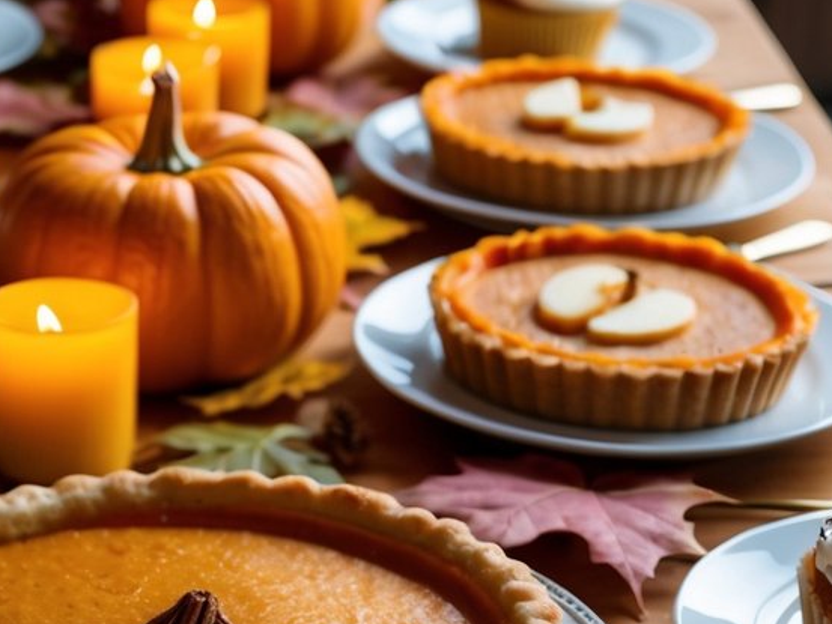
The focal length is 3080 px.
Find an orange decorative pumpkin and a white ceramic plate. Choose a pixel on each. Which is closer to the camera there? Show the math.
Orange decorative pumpkin: pixel (184, 230), depth ≈ 135.0 cm
White ceramic plate: pixel (730, 199), depth ≈ 154.3 cm
Comparison: 135.0 < 154.3
Answer: orange decorative pumpkin
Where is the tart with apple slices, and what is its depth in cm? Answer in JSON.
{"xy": [617, 328], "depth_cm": 132.4}
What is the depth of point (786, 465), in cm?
129.0
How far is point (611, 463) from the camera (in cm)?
128.5
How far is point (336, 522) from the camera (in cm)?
115.3
